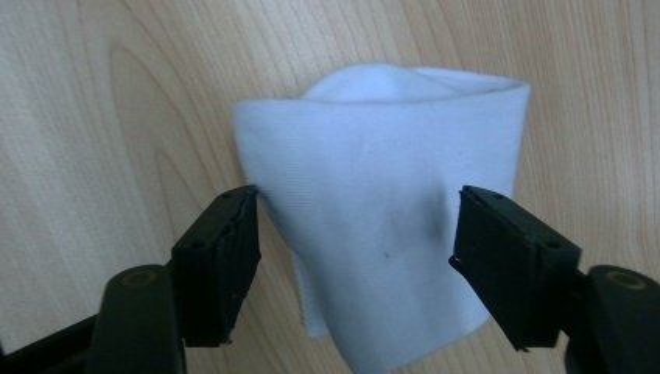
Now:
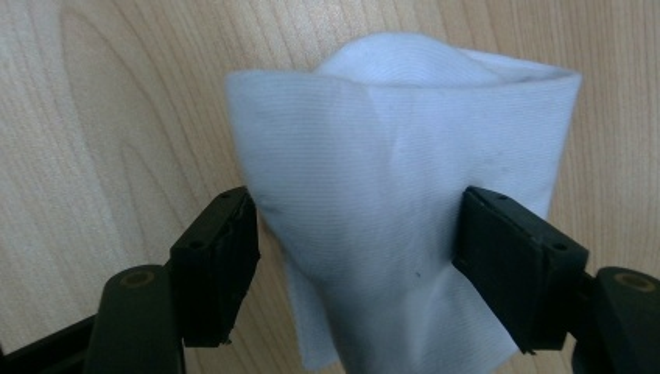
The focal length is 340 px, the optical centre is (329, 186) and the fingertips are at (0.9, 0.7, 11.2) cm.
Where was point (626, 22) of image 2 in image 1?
[562, 44]
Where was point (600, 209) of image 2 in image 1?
[557, 197]
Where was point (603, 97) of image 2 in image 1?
[550, 103]
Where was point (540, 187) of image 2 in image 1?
[502, 181]
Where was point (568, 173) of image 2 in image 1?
[528, 167]
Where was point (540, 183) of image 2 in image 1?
[501, 177]
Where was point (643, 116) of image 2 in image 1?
[584, 118]
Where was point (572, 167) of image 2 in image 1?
[530, 162]
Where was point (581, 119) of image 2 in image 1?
[534, 121]
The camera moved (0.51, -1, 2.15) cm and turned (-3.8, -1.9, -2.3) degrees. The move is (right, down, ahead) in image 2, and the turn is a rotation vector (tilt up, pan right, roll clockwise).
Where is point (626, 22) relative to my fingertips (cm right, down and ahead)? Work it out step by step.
In image 1: (562, 44)
Lens distortion: small
With the camera's turn undone = (562, 44) rotated by (3.8, 1.9, 2.3) degrees = (593, 23)
Shift in x = 593 − 626 = -33 px
Pixels from centre = 593 − 329 = 264 px
Depth = (focal length × move right − pixels from centre × move ahead) ÷ shift = (340 × 0.51 − 264 × 2.15) ÷ (-33) = (173.4 − 567.6) ÷ (-33) = -394.2 ÷ (-33) = 11.9 cm
Right of the camera = (x − centre x) × depth ÷ focal length = (626 − 329) × 11.9 ÷ 340 = 10.4 cm
Down from the camera = (y − centre y) × depth ÷ focal length = (22 − 186) × 11.9 ÷ 340 = -5.7 cm
Offset = (right, down, depth) − fingertips = (10.4, -5.7, 11.9) − (0.9, 0.7, 11.2) = (9.5, -6.4, 0.7) cm
Between the fingers? no
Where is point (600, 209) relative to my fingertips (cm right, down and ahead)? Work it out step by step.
In image 1: (557, 197)
Lens distortion: small
With the camera's turn undone = (557, 197) rotated by (3.8, 1.9, 2.3) degrees = (573, 184)
Shift in x = 573 − 600 = -27 px
Pixels from centre = 573 − 329 = 244 px
Depth = (focal length × move right − pixels from centre × move ahead) ÷ shift = (340 × 0.51 − 244 × 2.15) ÷ (-27) = (173.4 − 524.6) ÷ (-27) = -351.2 ÷ (-27) = 13.0 cm
Right of the camera = (x − centre x) × depth ÷ focal length = (600 − 329) × 13.0 ÷ 340 = 10.4 cm
Down from the camera = (y − centre y) × depth ÷ focal length = (209 − 186) × 13.0 ÷ 340 = 0.9 cm
Offset = (right, down, depth) − fingertips = (10.4, 0.9, 13.0) − (0.9, 0.7, 11.2) = (9.5, 0.2, 1.8) cm
Between the fingers? no
